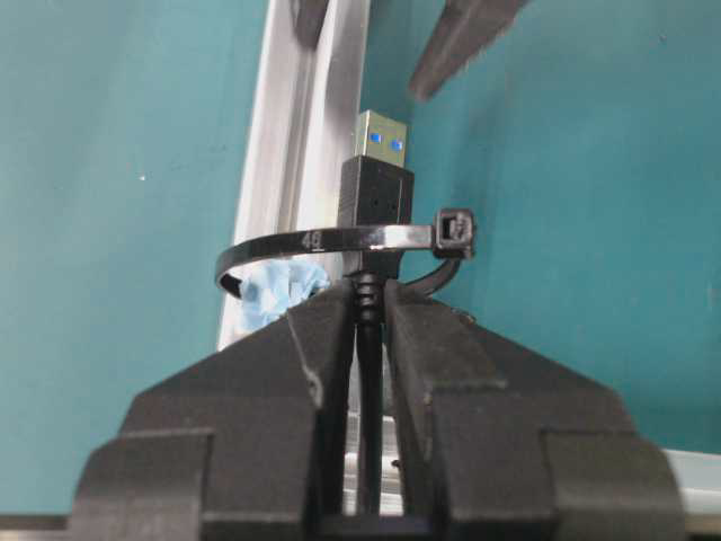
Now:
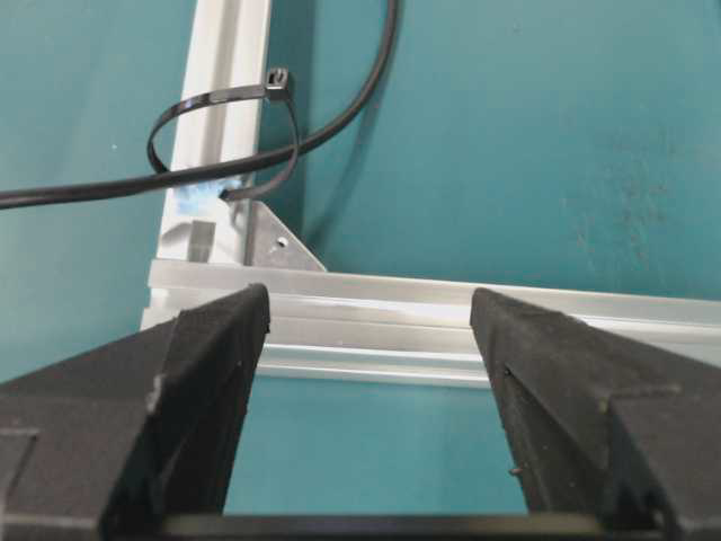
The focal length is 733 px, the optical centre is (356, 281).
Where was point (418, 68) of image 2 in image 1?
[543, 85]
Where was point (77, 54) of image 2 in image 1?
[93, 30]
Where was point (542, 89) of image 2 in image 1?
[693, 128]
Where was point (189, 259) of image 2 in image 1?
hidden
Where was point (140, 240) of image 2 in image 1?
[176, 325]
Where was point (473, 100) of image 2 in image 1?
[609, 138]
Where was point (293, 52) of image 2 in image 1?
[385, 49]
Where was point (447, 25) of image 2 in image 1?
[582, 23]
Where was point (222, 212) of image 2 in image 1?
hidden
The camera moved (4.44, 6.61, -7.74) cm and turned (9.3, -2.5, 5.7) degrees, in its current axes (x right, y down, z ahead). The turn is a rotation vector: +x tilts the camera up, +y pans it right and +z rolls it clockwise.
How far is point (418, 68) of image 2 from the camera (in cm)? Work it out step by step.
In image 1: (543, 85)
Lens distortion: small
With the camera's turn undone = (543, 85) rotated by (-9.3, 2.5, -5.7) degrees = (557, 188)
Shift in x = 557 - 418 = 139 px
Pixels from centre = 557 - 356 = 201 px
Depth = (focal length * move right - pixels from centre * move ahead) / shift = (733 * 4.44 - 201 * (-7.74)) / 139 = (3254.52 - (-1555.74)) / 139 = 4810.26 / 139 = 34.6 cm
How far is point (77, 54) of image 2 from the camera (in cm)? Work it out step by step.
In image 1: (93, 30)
Lens distortion: small
With the camera's turn undone = (93, 30) rotated by (-9.3, 2.5, -5.7) degrees = (121, 183)
Shift in y = 183 - 54 = 129 px
Pixels from centre = 183 - 281 = -98 px
Depth = (focal length * move down - pixels from centre * move ahead) / shift = (733 * 6.61 - (-98) * (-7.74)) / 129 = (4845.13 - 758.52) / 129 = 4086.61 / 129 = 31.7 cm
